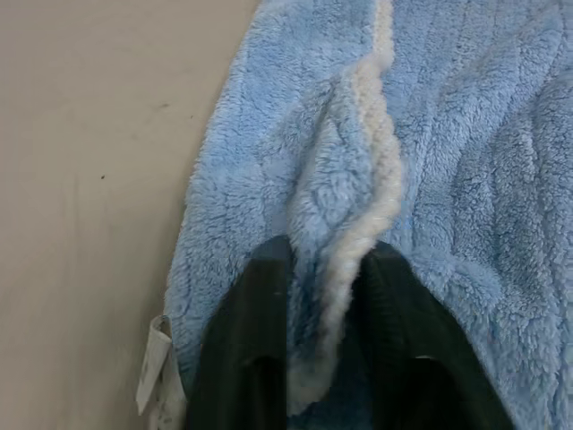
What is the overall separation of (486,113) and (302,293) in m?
0.081

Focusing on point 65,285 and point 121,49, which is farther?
point 121,49

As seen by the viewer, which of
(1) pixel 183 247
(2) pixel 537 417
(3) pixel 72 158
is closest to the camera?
(2) pixel 537 417

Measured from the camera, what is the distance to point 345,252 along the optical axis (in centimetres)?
7.7

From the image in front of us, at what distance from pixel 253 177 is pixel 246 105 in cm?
3.0

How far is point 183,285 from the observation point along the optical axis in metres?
0.096

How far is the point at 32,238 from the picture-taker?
12.6cm

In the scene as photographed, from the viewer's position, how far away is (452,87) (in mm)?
114

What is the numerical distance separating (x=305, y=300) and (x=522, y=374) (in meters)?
0.049

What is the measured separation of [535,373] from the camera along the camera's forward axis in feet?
0.242

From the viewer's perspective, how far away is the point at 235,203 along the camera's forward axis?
0.105 m

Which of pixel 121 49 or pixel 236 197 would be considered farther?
pixel 121 49

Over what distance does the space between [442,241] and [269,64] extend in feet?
0.283

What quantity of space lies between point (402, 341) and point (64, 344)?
10.0 cm

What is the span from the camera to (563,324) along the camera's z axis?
0.074 m

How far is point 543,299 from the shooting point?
8.0 centimetres

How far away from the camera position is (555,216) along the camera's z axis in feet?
0.286

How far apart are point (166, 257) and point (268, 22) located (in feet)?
0.315

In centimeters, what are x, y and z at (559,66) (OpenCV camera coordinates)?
(8.7, -4.8, 11.1)

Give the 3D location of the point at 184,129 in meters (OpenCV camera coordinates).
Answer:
(-0.040, -0.034, 0.137)

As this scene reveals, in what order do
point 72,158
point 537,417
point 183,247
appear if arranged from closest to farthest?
point 537,417 → point 183,247 → point 72,158

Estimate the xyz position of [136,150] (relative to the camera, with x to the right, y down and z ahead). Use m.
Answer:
(-0.058, -0.026, 0.136)

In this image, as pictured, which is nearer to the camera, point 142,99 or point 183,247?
point 183,247
